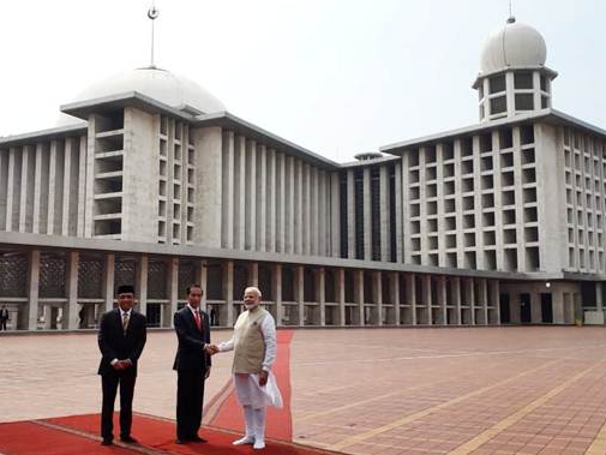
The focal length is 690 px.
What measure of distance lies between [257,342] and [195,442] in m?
1.17

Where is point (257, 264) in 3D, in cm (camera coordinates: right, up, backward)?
(-277, -225, -4185)

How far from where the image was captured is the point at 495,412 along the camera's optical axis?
889cm

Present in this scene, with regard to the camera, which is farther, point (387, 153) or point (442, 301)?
point (387, 153)

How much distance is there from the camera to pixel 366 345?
23.6 metres

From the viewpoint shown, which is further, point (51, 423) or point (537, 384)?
point (537, 384)

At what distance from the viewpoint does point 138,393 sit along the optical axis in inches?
416

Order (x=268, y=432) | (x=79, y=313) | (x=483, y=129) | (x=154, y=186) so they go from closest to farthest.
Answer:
(x=268, y=432) < (x=79, y=313) < (x=154, y=186) < (x=483, y=129)

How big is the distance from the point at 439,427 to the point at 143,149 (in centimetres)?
4582

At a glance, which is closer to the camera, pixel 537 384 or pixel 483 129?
pixel 537 384

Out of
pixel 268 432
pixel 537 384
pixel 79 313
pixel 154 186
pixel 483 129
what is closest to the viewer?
pixel 268 432

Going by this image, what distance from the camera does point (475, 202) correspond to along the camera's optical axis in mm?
64041

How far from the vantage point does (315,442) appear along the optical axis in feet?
23.2

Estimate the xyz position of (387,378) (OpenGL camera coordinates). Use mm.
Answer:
(1555, -2801, -12842)

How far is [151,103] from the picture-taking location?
50.1 metres

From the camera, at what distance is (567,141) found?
202 ft

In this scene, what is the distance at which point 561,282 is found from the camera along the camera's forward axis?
2329 inches

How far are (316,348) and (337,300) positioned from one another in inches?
1036

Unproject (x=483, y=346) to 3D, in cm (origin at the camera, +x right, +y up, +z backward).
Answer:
(620, -409, -2393)

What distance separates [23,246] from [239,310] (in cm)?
1555

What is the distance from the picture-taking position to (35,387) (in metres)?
11.1

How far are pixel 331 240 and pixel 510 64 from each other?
2504 cm

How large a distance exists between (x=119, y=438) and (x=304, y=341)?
19035mm
